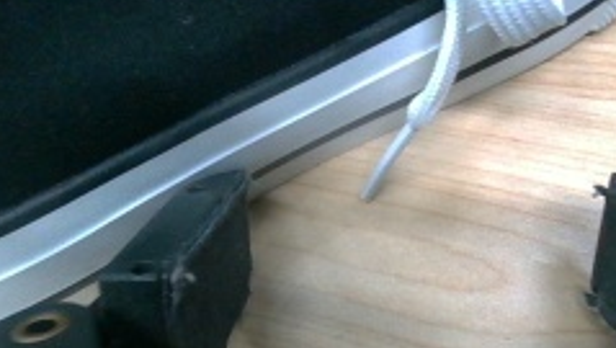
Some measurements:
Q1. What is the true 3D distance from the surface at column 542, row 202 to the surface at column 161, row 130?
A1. They're about 82 millimeters apart.

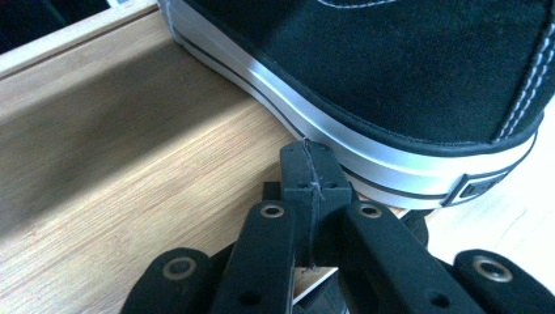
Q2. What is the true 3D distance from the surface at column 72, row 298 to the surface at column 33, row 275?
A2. They're about 21 millimeters apart.

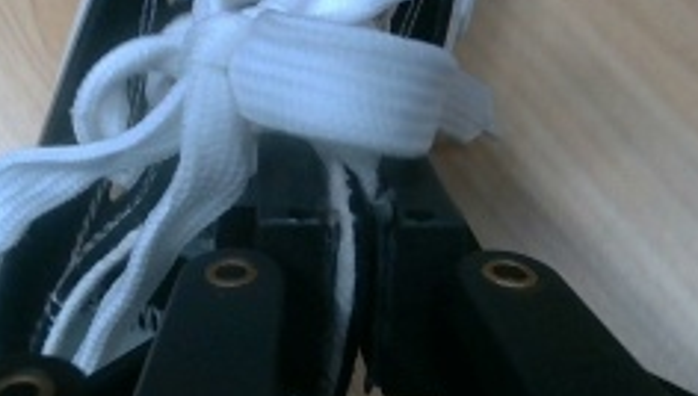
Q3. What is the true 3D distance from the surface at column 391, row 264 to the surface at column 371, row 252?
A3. They're about 6 millimeters apart.

